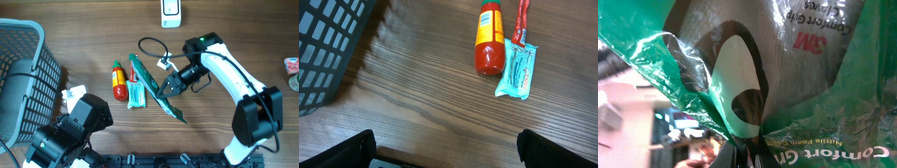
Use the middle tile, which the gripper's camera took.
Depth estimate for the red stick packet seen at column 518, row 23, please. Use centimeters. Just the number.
31.8
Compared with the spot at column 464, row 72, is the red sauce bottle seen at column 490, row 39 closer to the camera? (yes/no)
yes
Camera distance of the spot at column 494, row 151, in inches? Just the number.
12.8
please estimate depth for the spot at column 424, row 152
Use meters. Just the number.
0.322
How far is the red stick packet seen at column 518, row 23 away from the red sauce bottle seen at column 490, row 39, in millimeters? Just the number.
89
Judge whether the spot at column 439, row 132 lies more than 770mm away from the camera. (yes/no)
no
